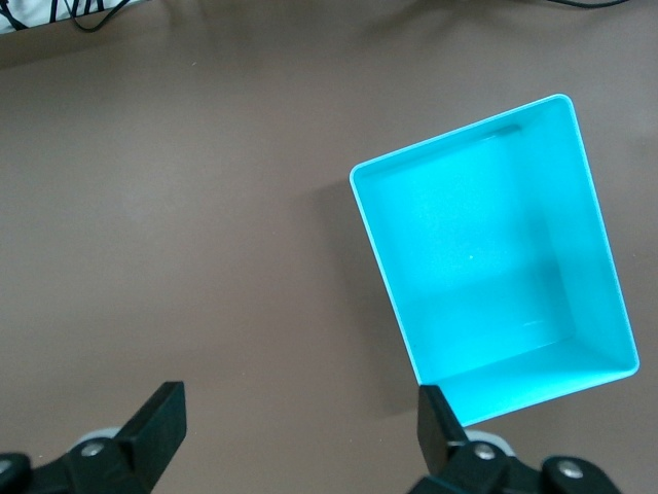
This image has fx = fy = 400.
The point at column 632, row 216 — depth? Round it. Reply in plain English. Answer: Maybe 20 inches.
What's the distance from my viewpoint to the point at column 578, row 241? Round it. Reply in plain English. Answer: It's 18 inches away.
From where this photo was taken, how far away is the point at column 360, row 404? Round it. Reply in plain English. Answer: Maybe 22 inches.
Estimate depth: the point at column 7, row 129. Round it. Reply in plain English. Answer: Depth: 21 inches.
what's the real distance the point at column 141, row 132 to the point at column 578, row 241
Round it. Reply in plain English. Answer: Approximately 22 inches.
